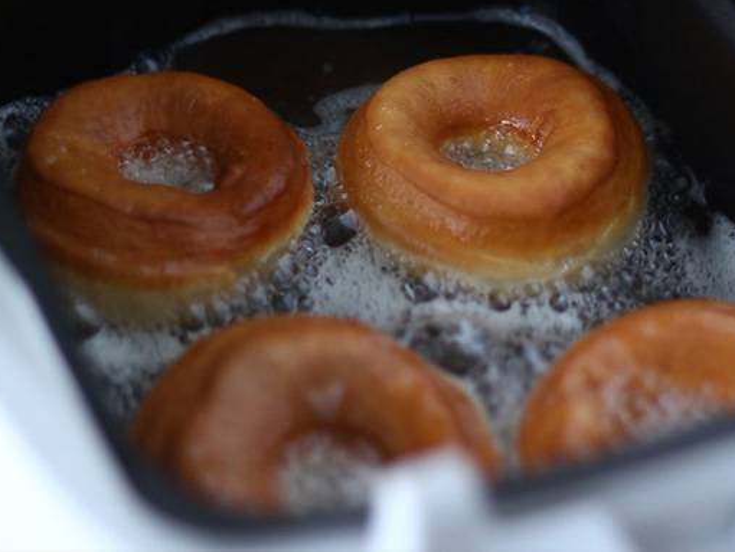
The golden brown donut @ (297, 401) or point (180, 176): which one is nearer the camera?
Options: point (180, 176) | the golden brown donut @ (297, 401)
the golden brown donut @ (297, 401)
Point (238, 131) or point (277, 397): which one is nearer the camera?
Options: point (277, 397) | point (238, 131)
point (277, 397)
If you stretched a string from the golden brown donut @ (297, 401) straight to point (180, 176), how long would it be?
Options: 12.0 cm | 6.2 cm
12.0 cm
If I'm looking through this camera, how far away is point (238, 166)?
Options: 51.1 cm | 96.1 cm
51.1 cm
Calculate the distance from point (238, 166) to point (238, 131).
1.4 cm
